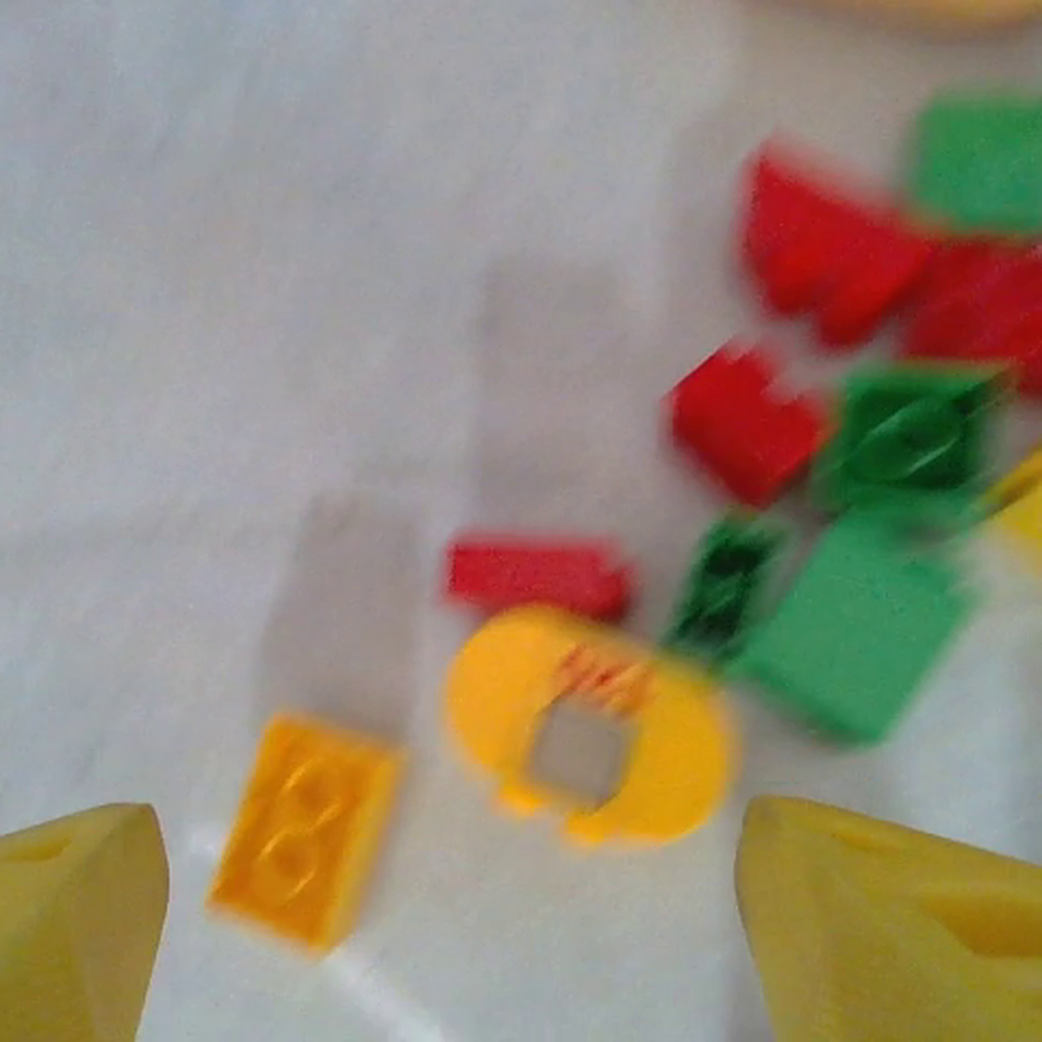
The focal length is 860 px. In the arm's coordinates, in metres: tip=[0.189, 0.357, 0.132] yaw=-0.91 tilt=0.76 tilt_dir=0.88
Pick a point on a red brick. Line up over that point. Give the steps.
Red brick: at (541, 576)
Where the gripper would land: (541, 805)
Gap right in the picture ≈ 0.002 m
Gap up in the picture ≈ 0.049 m
Picture right, in the arm's axes = (cos(yaw), sin(yaw)) = (cos(-0.91), sin(-0.91)) = (0.614, -0.790)
Picture up, in the arm's axes = (-sin(yaw), cos(yaw)) = (0.790, 0.614)
Move = gap right × picture right + gap up × picture up = 0.002 × (0.614, -0.790) + 0.049 × (0.790, 0.614) = (0.040, 0.029) m
Goal = tip + move = (0.189, 0.357) + (0.040, 0.029) = (0.229, 0.386) m
Distance to move = √(0.040² + 0.029²) = 0.049 m
Lined up already (within 0.02 m)? 0.049 ≥ 0.02, so no
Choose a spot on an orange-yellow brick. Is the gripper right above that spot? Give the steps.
Orange-yellow brick: at (309, 830)
Where the gripper would land: (541, 805)
Gap right in the picture ≈ -0.056 m
Gap up in the picture ≈ -0.006 m
Picture right, in the arm's axes = (cos(yaw), sin(yaw)) = (cos(-0.91), sin(-0.91)) = (0.614, -0.790)
Picture up, in the arm's axes = (-sin(yaw), cos(yaw)) = (0.790, 0.614)
Move = gap right × picture right + gap up × picture up = -0.056 × (0.614, -0.790) + (-0.006) × (0.790, 0.614) = (-0.039, 0.041) m
Goal = tip + move = (0.189, 0.357) + (-0.039, 0.041) = (0.150, 0.398) m
Distance to move = √((-0.039)² + 0.041²) = 0.057 m
Lined up (within 0.02 m)? 0.057 ≥ 0.02, so no
